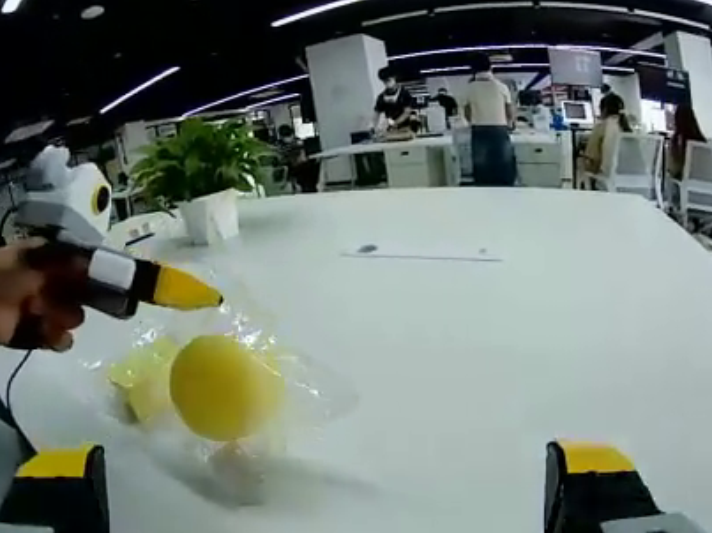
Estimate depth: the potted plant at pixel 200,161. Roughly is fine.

Approximately 80 cm

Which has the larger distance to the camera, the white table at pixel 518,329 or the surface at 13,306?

The white table at pixel 518,329

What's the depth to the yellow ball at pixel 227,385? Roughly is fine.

Approximately 23 cm

